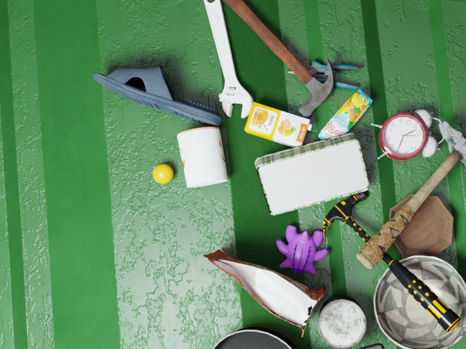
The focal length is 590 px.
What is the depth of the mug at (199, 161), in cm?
114.7
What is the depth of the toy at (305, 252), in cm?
114.4
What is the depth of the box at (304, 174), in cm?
114.2
